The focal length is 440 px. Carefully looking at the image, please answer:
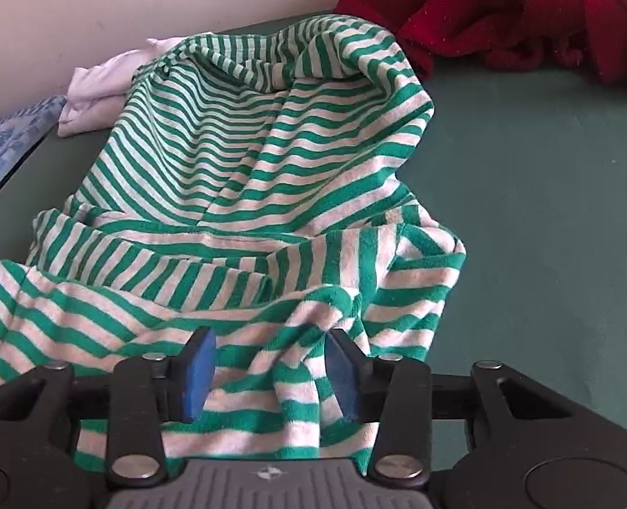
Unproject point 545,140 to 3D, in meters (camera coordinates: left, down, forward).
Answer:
(-0.168, -0.078, 0.284)

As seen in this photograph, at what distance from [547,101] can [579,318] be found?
0.196 metres

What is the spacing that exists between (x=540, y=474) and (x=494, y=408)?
0.066ft

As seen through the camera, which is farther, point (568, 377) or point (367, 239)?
point (367, 239)

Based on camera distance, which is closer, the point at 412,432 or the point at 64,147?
the point at 412,432

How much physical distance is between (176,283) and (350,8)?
328 millimetres

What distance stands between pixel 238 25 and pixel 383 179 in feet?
1.587

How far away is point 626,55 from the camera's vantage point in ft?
0.841

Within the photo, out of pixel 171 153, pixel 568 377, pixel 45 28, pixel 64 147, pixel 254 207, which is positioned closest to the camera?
pixel 568 377

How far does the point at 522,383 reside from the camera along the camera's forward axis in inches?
3.19

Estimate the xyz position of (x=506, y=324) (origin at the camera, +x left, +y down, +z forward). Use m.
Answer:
(-0.098, 0.036, 0.210)

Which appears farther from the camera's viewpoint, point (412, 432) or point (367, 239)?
point (367, 239)

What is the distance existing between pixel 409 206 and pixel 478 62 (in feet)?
0.668

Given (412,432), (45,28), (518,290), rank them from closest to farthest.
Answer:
(412,432) < (518,290) < (45,28)

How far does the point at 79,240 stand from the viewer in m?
0.299

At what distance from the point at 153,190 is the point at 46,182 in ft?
0.720

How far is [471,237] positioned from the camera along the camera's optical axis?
251 mm

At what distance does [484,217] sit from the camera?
0.846ft

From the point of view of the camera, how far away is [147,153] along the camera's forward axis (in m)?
0.363

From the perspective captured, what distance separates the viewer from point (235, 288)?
0.838ft

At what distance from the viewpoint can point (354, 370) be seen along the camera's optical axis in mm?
99

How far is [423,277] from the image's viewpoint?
22.7cm

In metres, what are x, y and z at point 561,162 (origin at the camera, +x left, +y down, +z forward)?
(-0.170, -0.059, 0.267)
